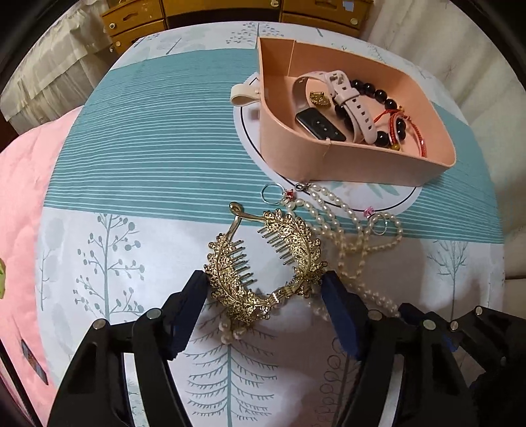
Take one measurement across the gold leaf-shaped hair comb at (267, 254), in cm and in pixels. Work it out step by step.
True size ≈ 7.4 cm
Endpoints: (239, 321), (284, 215)
Size in pixels = √((284 − 239)² + (321 − 215)²) = 115 px
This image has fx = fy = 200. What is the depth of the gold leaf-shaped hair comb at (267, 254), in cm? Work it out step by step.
Depth = focal length × true size / size in pixels = 200 × 7.4 / 115 = 12.9 cm
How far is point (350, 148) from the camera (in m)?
0.10
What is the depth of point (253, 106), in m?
0.16
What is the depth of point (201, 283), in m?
0.11
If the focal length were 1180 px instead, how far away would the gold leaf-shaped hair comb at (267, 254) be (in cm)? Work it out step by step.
Depth = focal length × true size / size in pixels = 1180 × 7.4 / 115 = 75.9 cm
